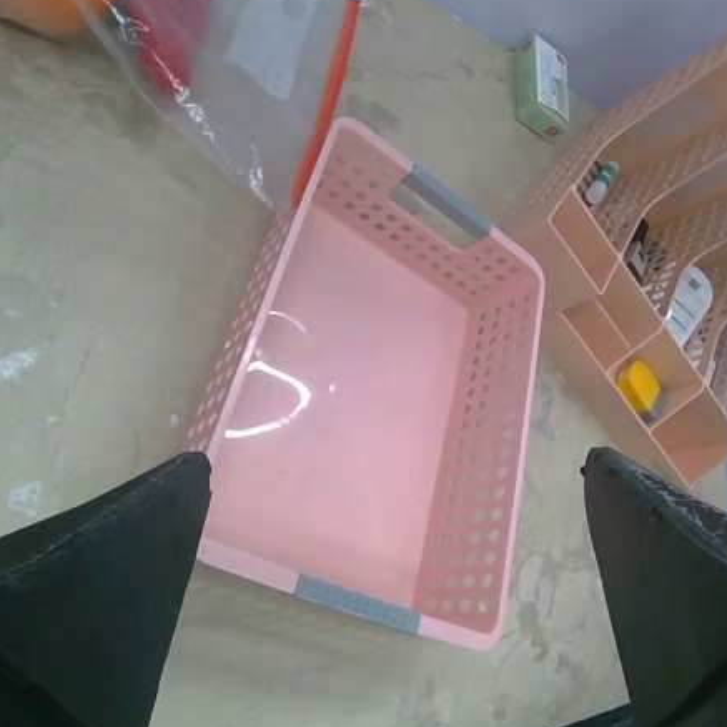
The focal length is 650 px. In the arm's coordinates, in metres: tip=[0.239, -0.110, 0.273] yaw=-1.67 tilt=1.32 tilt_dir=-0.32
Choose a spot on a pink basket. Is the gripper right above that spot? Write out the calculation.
Pink basket: pixel (361, 421)
Where the gripper would land: (82, 554)
Offset right in the image ≈ 0.168 m
Offset up in the image ≈ 0.104 m
Image right, in the arm's axes = (cos(yaw), sin(yaw)) = (cos(-1.67), sin(-1.67)) = (-0.099, -0.995)
Image up, in the arm's axes = (-sin(yaw), cos(yaw)) = (0.995, -0.099)
Move = offset right · image right + offset up · image up = 0.168 · (-0.099, -0.995) + 0.104 · (0.995, -0.099) = (0.087, -0.177) m
Target = tip + move = (0.239, -0.110) + (0.087, -0.177) = (0.326, -0.287) m
Distance to move = √(0.087² + (-0.177)²) = 0.197 m
Lined up (within 0.02 m)? 0.197 ≥ 0.02, so no
